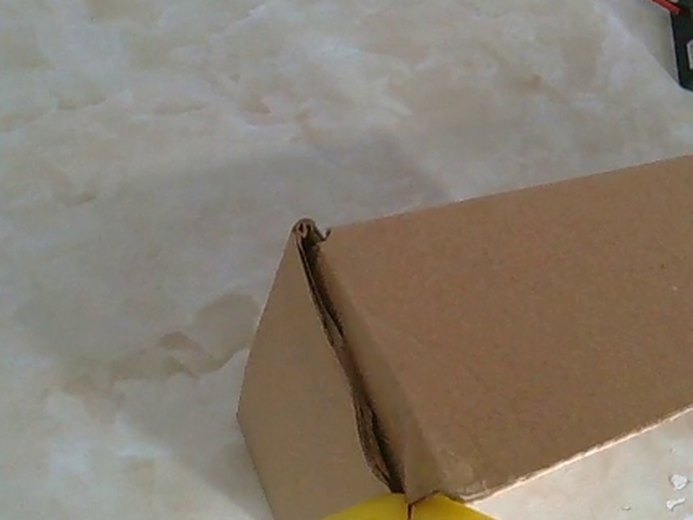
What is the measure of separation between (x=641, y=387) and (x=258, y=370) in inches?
4.20

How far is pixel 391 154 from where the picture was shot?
1.007ft

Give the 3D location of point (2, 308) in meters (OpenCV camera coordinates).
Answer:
(-0.124, 0.018, 0.241)

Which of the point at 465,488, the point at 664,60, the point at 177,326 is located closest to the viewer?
the point at 465,488

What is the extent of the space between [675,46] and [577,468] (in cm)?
28.0

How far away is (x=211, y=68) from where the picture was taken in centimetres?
30.4

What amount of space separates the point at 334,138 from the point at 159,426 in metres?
0.150

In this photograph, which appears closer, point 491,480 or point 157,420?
point 491,480

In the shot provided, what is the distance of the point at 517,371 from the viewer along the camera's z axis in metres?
0.100

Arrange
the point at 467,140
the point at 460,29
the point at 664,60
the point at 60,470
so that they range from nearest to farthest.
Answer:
the point at 60,470, the point at 467,140, the point at 460,29, the point at 664,60

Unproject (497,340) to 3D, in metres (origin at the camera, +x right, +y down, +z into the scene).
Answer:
(0.025, 0.013, 0.104)

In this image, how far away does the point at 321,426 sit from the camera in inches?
5.27

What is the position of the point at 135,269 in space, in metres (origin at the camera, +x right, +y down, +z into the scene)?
(-0.082, 0.004, 0.257)

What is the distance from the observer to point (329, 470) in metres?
0.136

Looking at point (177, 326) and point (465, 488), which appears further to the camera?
point (177, 326)

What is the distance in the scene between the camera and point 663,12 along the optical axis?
15.82 inches

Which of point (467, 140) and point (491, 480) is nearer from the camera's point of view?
point (491, 480)

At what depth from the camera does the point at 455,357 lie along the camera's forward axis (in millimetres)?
101

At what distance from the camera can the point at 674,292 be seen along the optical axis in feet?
0.382

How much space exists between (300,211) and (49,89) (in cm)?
11.6

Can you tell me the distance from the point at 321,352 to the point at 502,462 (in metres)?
0.042

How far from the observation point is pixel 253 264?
0.881 feet
